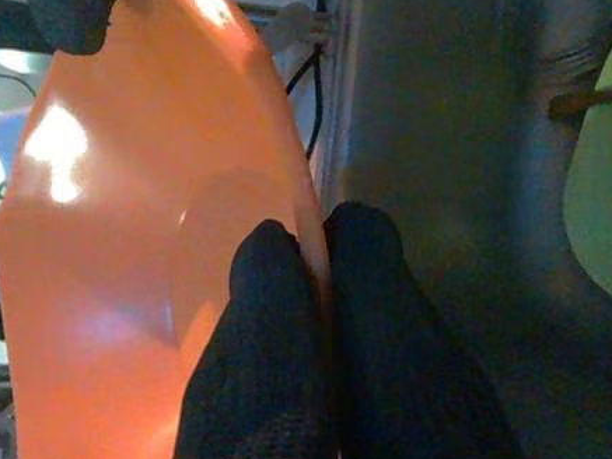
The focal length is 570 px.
[request] What's the distance to the spot at pixel (290, 311) from the camera position in inches? Round it. Don't use digits.
[reply] Three inches.
[request] Is the spot at pixel (217, 396) or the spot at pixel (434, 74) the nearer one?
[reply] The spot at pixel (217, 396).
[request] From the camera's point of view, is the spot at pixel (350, 274) or the spot at pixel (566, 206) farther away?
[reply] The spot at pixel (566, 206).
